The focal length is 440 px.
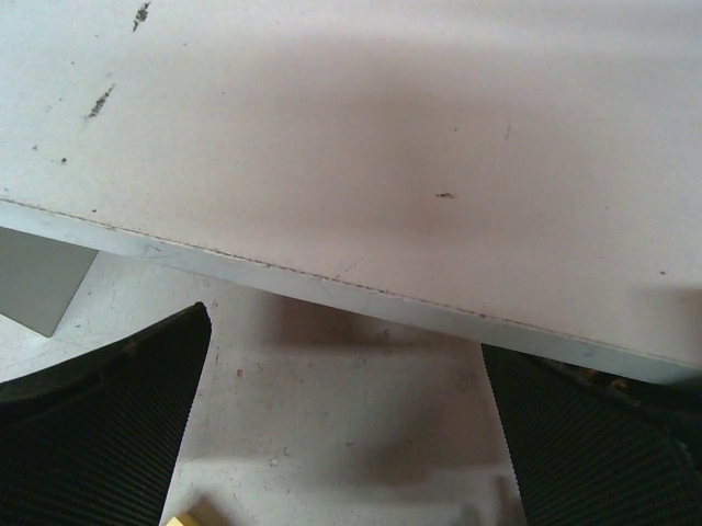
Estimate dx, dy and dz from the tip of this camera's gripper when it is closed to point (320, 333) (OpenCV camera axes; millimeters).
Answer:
(-11, 11, 40)

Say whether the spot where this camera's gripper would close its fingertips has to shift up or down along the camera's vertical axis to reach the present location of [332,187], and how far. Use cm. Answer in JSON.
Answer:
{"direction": "up", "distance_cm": 3.1}

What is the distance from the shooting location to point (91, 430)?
82 millimetres

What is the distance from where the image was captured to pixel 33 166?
0.236ft

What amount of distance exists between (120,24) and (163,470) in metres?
0.11

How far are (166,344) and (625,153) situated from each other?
114 millimetres

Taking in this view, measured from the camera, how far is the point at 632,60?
0.09 metres

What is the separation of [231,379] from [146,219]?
0.12 metres

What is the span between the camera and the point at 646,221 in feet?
0.24

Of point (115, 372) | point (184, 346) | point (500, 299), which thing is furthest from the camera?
point (184, 346)

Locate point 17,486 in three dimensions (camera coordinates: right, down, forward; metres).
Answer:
(-0.051, 0.033, 0.066)

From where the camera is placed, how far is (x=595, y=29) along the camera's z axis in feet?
0.31

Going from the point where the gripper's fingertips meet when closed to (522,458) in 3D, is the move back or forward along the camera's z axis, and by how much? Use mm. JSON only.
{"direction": "back", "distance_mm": 34}

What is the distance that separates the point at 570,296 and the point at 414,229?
2.7 centimetres

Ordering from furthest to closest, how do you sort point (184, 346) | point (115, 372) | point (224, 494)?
1. point (224, 494)
2. point (184, 346)
3. point (115, 372)

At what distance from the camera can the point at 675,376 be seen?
0.222 ft

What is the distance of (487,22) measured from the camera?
3.68 inches

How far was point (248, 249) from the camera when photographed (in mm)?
68

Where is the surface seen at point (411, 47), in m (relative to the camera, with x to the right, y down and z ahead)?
(0.013, -0.045, 0.089)

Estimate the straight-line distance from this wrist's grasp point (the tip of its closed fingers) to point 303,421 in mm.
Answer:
52

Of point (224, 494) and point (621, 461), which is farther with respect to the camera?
point (224, 494)

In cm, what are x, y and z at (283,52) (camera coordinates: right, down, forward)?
(-1.3, -4.3, 8.6)

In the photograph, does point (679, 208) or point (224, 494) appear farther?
point (224, 494)

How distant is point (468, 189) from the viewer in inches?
2.96

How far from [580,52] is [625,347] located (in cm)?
6.4

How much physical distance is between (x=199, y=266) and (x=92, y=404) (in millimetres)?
37

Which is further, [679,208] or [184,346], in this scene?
[184,346]
